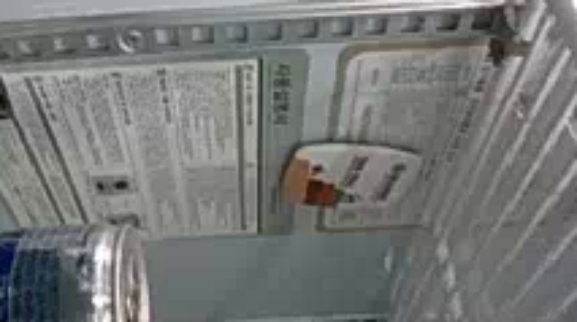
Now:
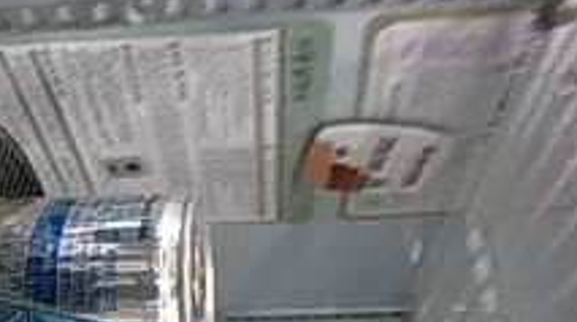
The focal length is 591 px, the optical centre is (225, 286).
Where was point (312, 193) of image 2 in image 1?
[291, 208]
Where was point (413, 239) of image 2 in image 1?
[385, 251]
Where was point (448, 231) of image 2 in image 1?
[417, 243]
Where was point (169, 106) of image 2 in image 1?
[156, 129]
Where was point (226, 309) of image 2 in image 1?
[211, 320]
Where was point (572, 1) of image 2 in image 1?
[525, 34]
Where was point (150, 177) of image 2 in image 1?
[136, 194]
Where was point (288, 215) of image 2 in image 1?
[268, 228]
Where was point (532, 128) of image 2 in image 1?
[490, 148]
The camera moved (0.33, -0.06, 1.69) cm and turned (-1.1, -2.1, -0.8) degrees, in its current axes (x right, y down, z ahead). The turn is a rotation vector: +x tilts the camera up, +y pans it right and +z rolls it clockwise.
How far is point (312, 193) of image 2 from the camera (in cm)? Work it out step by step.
Same point in image 1: (291, 208)
Lens distortion: small
With the camera's turn undone = (291, 208) rotated by (1.1, 2.1, 0.8) degrees = (314, 197)
Disparity in y = 197 - 193 = 4 px, too small to triangulate
Depth ≈ 32.0 cm
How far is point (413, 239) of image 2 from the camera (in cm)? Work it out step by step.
Same point in image 1: (385, 251)
Lens distortion: small
With the camera's turn undone = (385, 251) rotated by (1.1, 2.1, 0.8) degrees = (409, 242)
Disparity in x = 409 - 413 = -4 px, too small to triangulate
Depth ≈ 36.2 cm
